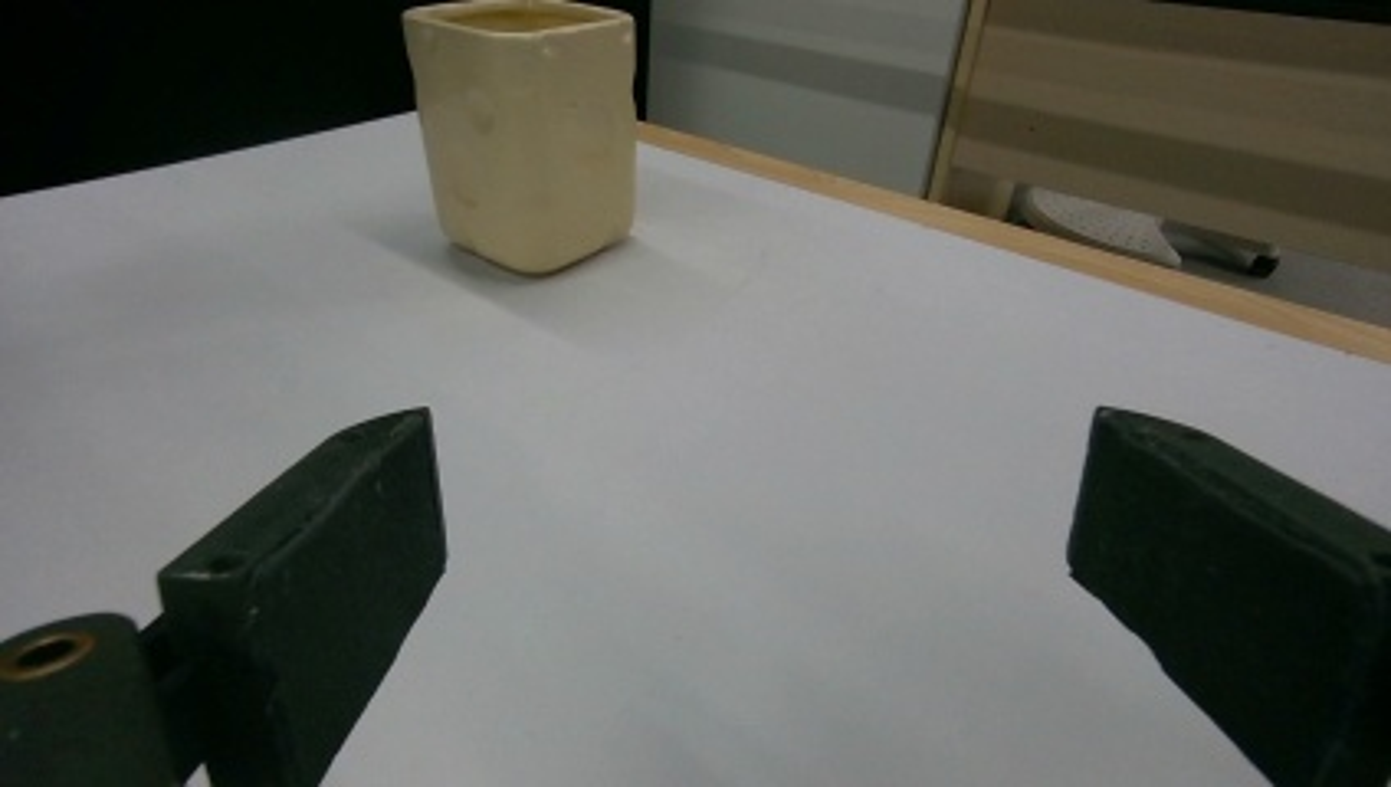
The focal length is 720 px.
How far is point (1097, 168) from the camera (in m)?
1.29
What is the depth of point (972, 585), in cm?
20.2
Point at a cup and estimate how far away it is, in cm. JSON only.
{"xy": [519, 63], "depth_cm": 28.1}
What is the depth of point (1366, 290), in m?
1.64
